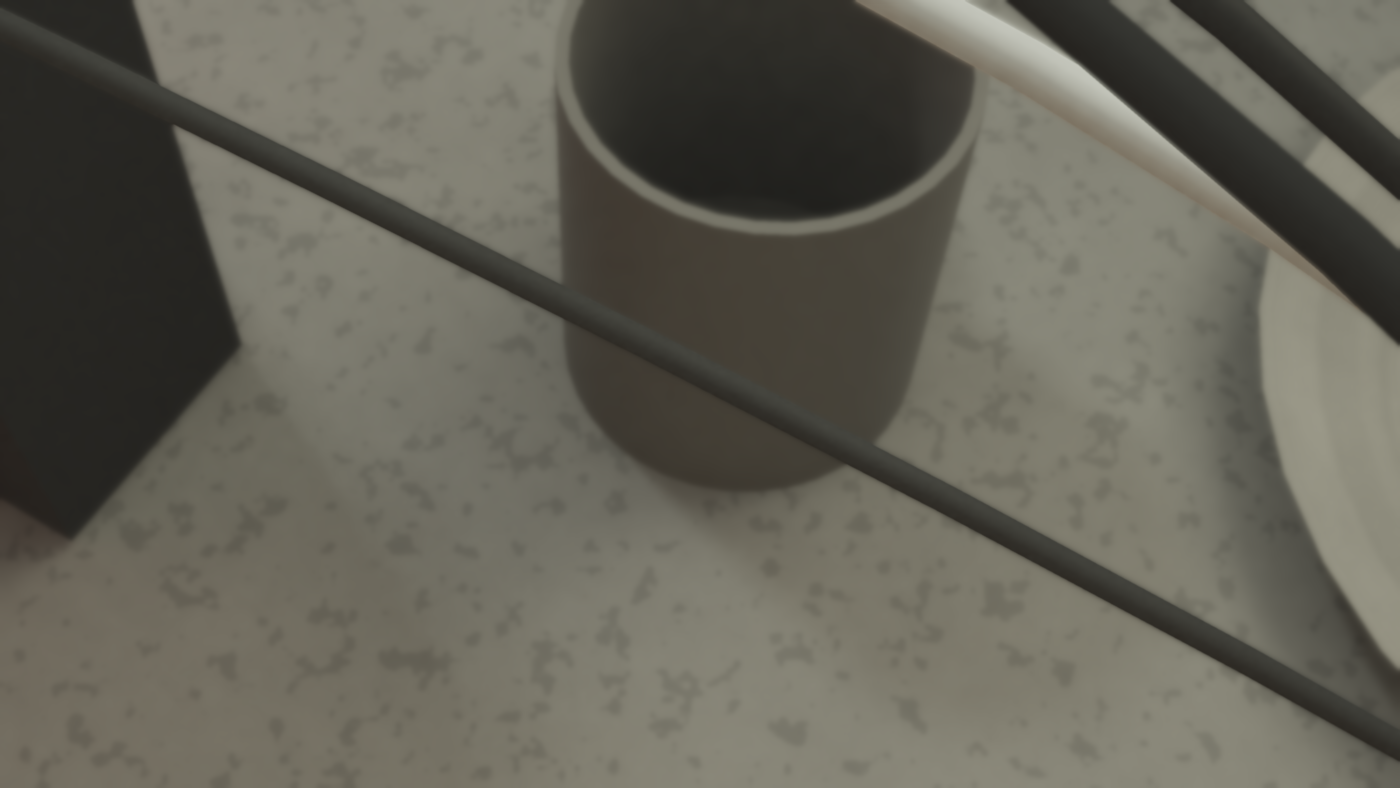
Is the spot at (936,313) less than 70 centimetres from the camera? yes
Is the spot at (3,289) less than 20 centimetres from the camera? no
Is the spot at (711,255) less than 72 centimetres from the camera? yes
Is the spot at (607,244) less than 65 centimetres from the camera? yes
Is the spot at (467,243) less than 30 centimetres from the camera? yes
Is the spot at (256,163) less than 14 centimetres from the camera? no
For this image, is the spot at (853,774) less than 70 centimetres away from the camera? yes
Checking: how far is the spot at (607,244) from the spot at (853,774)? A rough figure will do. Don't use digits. thirteen centimetres
